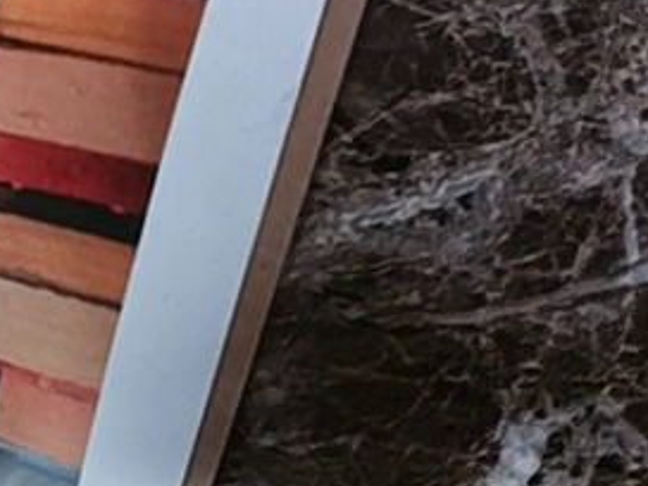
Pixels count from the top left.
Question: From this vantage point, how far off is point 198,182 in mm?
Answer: The photo places point 198,182 at a depth of 118 millimeters.

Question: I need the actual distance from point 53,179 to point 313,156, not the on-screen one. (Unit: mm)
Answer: The 3D distance between point 53,179 and point 313,156 comes to 40 millimeters.

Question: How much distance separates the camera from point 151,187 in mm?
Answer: From the viewpoint of this photo, point 151,187 is 119 millimeters away.

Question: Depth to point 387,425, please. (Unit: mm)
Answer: The camera sees point 387,425 at a depth of 119 millimeters.

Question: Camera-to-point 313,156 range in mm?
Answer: Seen from the camera, point 313,156 lies at a depth of 116 millimeters.

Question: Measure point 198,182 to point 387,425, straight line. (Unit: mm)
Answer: The distance from point 198,182 to point 387,425 is 45 millimeters.

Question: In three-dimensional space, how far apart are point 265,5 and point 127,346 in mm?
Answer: The segment joining point 265,5 and point 127,346 has a length of 55 millimeters.

